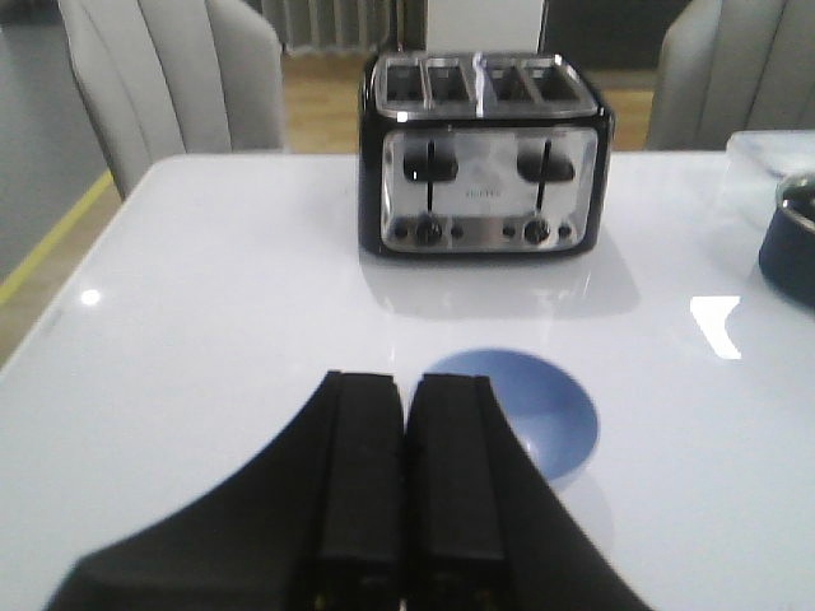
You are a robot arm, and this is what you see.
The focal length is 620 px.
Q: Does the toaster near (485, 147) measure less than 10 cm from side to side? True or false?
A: false
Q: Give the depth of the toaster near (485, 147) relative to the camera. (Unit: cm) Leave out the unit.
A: 61.0
